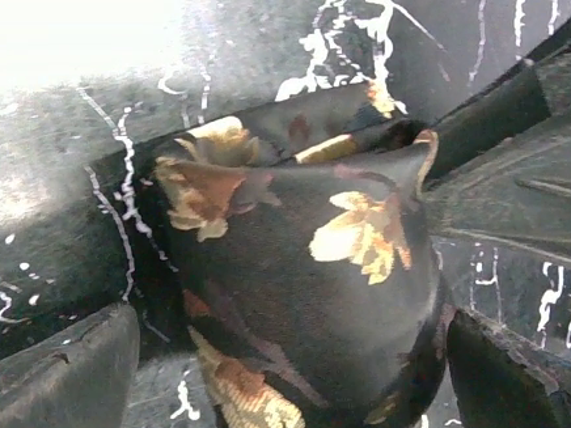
- depth reading for pixel column 7, row 102: 0.130 metres
- depth reading for pixel column 22, row 140: 0.134 metres
- pixel column 510, row 170 → pixel column 7, row 102 length: 0.132 metres
- pixel column 386, row 347 observed depth: 0.118 metres
